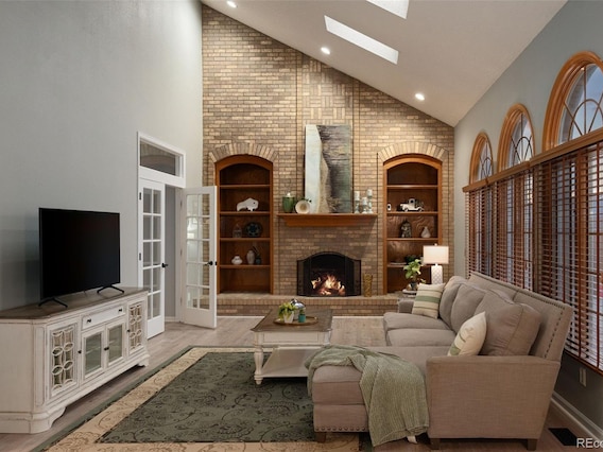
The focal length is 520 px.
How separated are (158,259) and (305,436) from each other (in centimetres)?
424

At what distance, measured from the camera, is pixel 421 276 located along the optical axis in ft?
29.2

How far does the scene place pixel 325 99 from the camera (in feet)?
28.6

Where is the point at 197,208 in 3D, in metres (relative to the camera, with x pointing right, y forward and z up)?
(-1.54, 7.73, 0.26)

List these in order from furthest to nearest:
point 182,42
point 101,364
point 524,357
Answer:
point 182,42 → point 101,364 → point 524,357

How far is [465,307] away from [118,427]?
117 inches

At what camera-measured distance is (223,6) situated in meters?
8.41

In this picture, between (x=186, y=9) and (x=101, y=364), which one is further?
(x=186, y=9)

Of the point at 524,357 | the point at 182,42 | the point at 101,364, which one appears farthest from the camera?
the point at 182,42

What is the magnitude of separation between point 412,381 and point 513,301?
1230 mm

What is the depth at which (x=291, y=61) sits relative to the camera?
874cm

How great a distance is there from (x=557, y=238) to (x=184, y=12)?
6417 mm

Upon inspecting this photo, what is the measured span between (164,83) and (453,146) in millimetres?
4745

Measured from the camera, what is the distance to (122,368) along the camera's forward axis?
473cm

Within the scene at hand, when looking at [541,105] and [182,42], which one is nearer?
[541,105]

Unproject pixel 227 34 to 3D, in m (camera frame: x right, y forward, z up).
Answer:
(-1.25, 8.78, 3.25)

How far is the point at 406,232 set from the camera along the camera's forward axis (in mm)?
8845

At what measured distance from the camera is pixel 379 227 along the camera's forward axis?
28.4ft

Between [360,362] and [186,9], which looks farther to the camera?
[186,9]

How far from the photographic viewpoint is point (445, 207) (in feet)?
28.6

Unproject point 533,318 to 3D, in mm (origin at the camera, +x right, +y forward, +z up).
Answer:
(1487, 3304, -596)

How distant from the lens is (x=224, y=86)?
8785mm

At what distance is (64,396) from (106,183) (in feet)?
7.96
